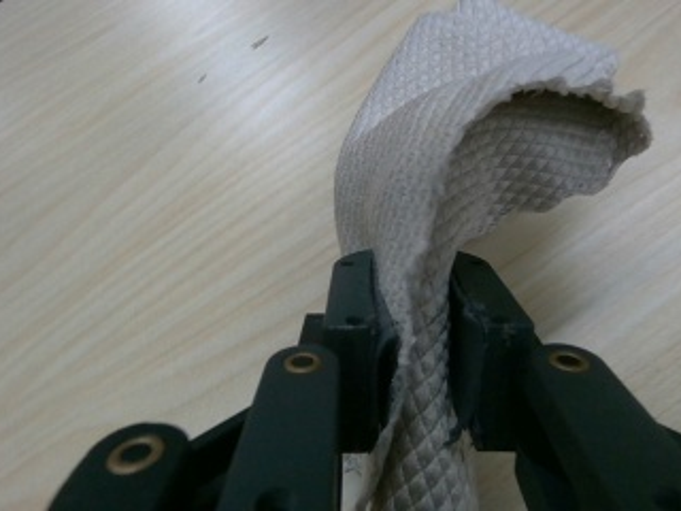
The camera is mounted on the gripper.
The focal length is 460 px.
Say the depth of point <594, 258>. Report lengths in centimeters.
Answer: 13.2
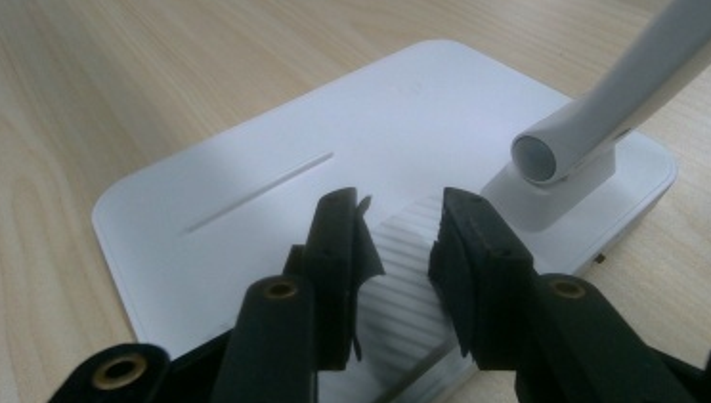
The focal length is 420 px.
Say the depth of the stem near <648, 65>. Report lengths in centimeters.
Answer: 7.4
